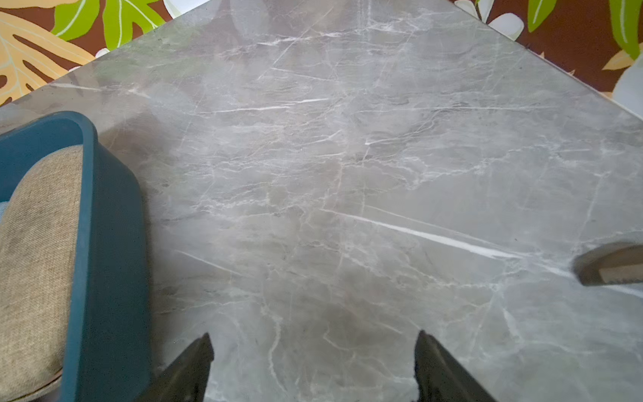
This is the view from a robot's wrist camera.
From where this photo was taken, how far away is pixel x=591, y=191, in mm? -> around 184 mm
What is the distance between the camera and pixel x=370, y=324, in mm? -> around 164 mm
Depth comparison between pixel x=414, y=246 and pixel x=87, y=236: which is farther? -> pixel x=414, y=246
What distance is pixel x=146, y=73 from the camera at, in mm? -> around 327 mm
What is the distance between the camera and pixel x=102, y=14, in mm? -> around 357 mm
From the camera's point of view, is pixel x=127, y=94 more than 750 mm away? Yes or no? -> no
